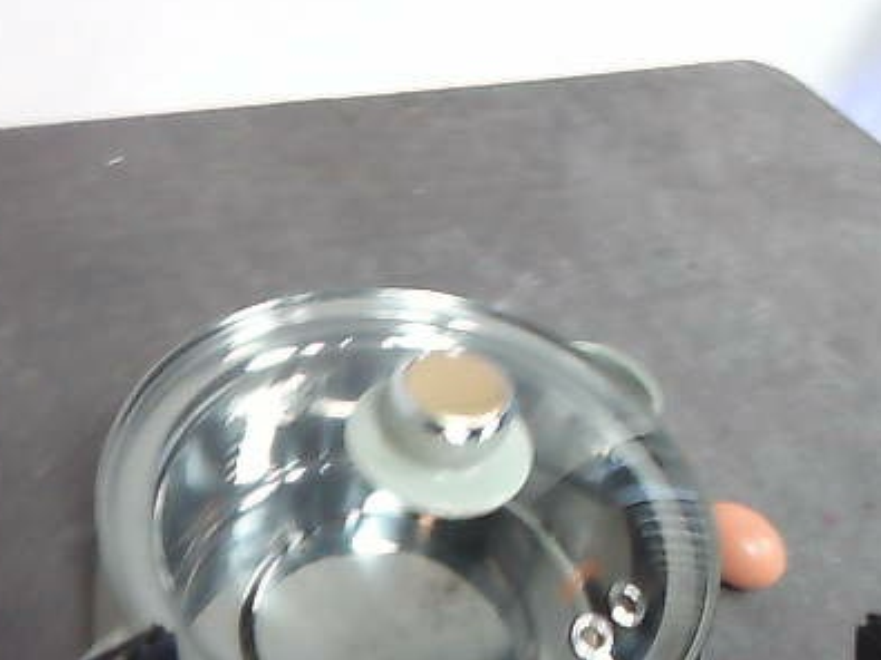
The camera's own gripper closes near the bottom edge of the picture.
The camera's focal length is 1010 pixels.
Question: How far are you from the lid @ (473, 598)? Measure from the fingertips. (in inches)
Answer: 15.1

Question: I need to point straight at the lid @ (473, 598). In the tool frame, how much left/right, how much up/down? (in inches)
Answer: left 0.9 and down 7.0

